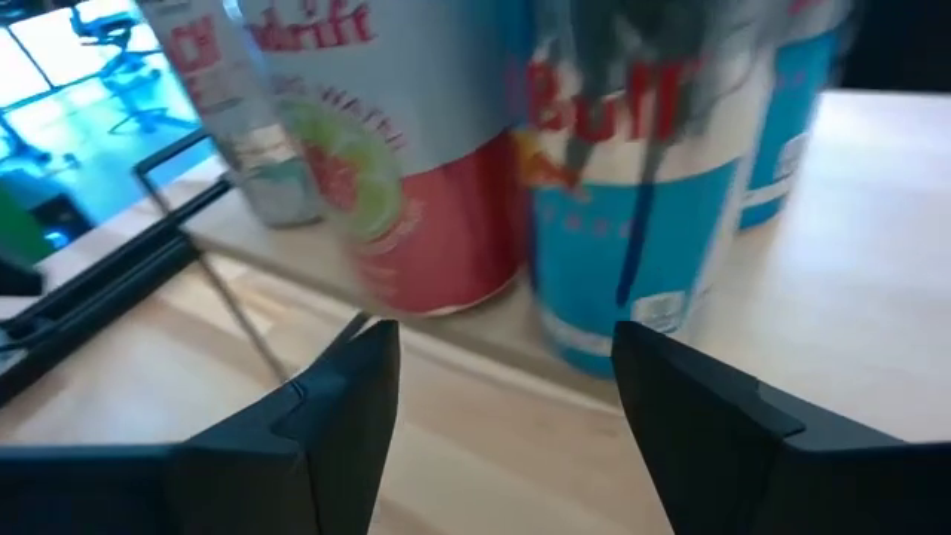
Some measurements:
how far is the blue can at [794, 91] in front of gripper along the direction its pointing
About 4.5 cm.
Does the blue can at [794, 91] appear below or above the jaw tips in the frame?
In the frame, the blue can at [794, 91] is above the jaw tips.
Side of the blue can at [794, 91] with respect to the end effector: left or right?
The answer is right.
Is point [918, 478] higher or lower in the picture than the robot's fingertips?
In the picture, point [918, 478] appears lower than the robot's fingertips.
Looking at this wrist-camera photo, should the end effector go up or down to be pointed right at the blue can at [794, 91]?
Needs to go up.
